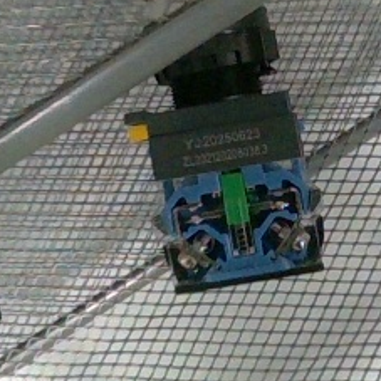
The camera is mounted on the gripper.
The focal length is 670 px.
Measured from the camera, the farther of the button near x=223, y=151 and the rack near x=163, y=56 is the button.
The point at x=291, y=165 lies at roughly 15 cm from the camera.
The scene depth at the point at x=177, y=207 is 15 cm.
As the crow flies, the rack near x=163, y=56 to the button near x=223, y=151 is 4 cm.
The segment joining the point at x=186, y=229 and the point at x=223, y=142 has a length of 2 cm.
